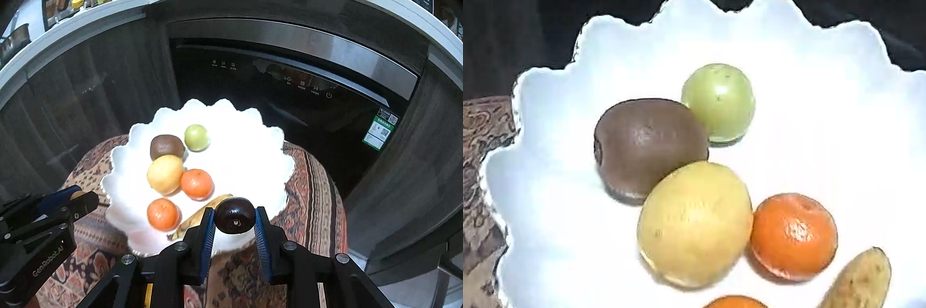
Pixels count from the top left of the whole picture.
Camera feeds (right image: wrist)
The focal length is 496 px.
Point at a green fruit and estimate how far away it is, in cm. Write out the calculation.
Location: (718, 103)
Opposite edges: (700, 67), (744, 134)
Span in pixels = √((744 − 700)² + (134 − 67)²) = 80 px
Actual span ≈ 4.9 cm
Distance from the camera = focal length × actual span ÷ span in pixels = 496 × 4.9 ÷ 80 = 30.4 cm
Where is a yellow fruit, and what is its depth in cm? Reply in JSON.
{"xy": [694, 223], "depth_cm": 22.2}
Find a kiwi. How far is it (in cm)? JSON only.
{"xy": [650, 144], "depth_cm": 25.2}
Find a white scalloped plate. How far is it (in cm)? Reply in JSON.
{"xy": [905, 170], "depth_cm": 27.7}
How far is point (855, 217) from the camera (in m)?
0.281
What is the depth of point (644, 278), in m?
0.260
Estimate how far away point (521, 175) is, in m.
0.242
